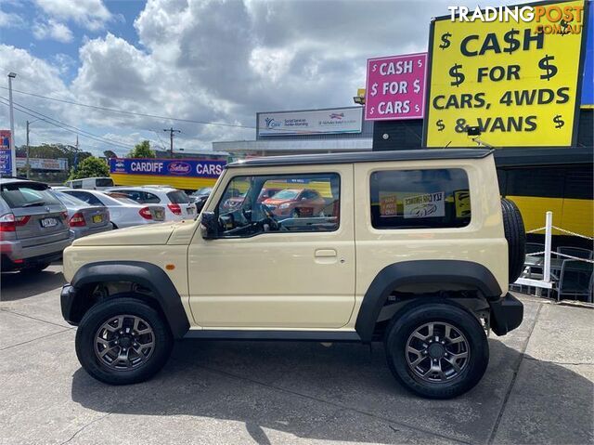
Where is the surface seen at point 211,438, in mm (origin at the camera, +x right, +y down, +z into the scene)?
(-579, 1451, 2723)

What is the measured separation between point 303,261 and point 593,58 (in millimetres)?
7155

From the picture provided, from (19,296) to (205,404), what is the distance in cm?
444

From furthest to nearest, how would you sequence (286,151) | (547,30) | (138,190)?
1. (286,151)
2. (138,190)
3. (547,30)

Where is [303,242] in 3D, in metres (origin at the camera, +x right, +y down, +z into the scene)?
(0.06, 0.16, 3.25)

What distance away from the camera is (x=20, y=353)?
4.04m

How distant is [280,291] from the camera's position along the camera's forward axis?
3293mm

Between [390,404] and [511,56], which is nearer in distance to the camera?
[390,404]

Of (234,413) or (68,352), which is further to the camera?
(68,352)

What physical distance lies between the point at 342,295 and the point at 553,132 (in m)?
6.30

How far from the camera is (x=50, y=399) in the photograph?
10.5 feet

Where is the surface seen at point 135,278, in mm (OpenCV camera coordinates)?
(-1330, 460, 3336)

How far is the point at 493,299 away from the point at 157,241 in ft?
9.14

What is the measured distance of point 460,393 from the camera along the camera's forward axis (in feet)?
10.5

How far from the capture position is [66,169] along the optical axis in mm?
76312

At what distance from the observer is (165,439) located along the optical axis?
2.70 m

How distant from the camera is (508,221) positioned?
3293 mm

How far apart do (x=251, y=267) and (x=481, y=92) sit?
6.62m

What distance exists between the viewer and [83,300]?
3.59 metres

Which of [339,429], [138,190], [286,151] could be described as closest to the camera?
[339,429]

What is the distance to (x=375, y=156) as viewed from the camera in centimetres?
325

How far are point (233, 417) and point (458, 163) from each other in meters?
2.57

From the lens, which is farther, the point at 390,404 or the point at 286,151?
the point at 286,151
